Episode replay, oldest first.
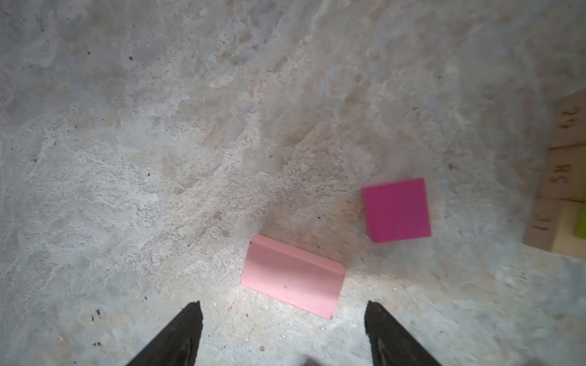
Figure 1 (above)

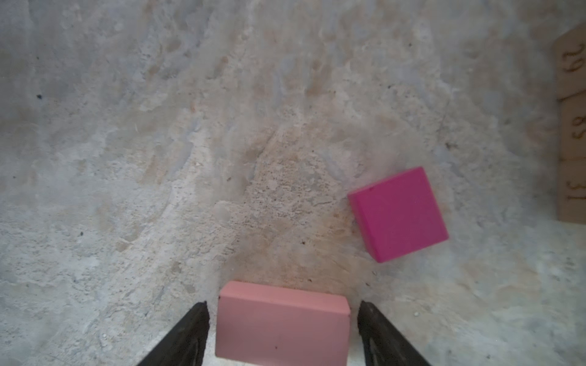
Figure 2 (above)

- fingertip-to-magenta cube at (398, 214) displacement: 2 inches to the right; 2 inches up; 0 inches forward
